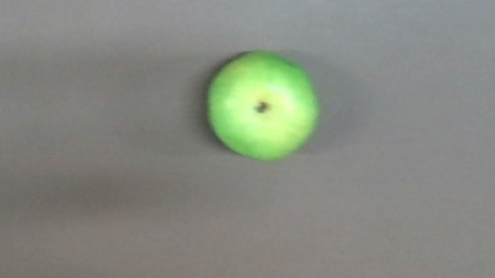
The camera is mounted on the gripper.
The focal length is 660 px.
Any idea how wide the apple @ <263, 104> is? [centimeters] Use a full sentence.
The apple @ <263, 104> is approximately 7.9 cm in width.
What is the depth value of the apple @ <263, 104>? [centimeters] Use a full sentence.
In this image, the depth of the apple @ <263, 104> is roughly 44.7 cm.
